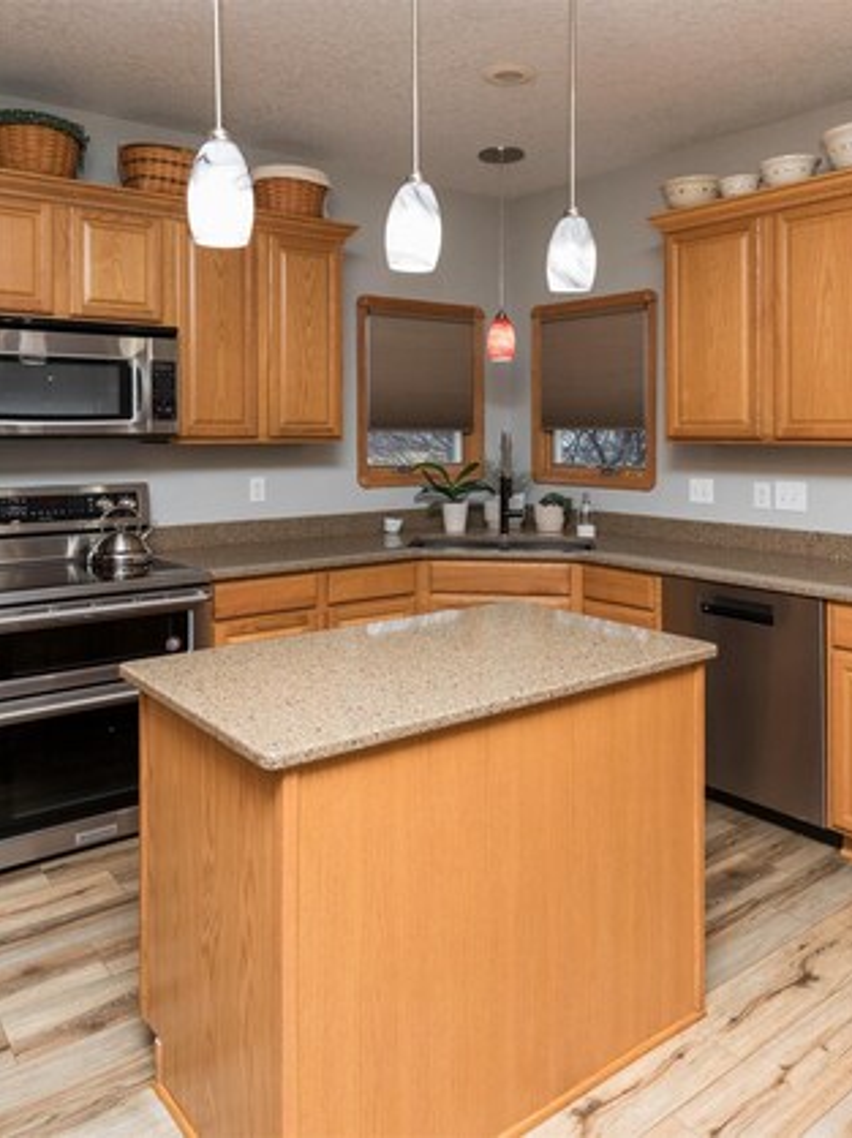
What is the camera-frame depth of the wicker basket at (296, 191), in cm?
397.9
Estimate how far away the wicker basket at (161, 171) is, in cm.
359.2
